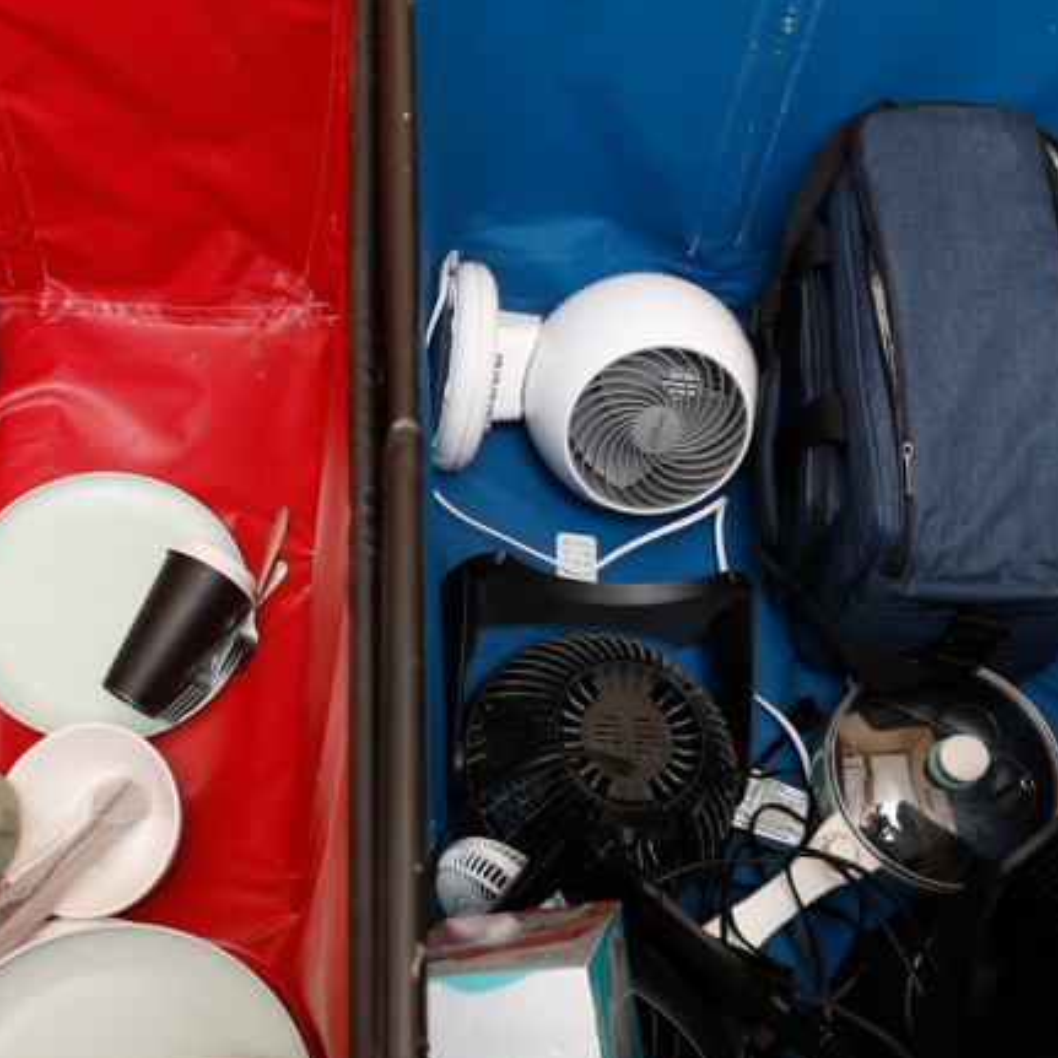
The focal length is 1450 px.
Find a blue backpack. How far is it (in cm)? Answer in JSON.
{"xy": [943, 398], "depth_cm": 85.0}
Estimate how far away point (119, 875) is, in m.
0.844
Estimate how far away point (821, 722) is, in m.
0.964
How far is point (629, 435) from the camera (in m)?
0.977
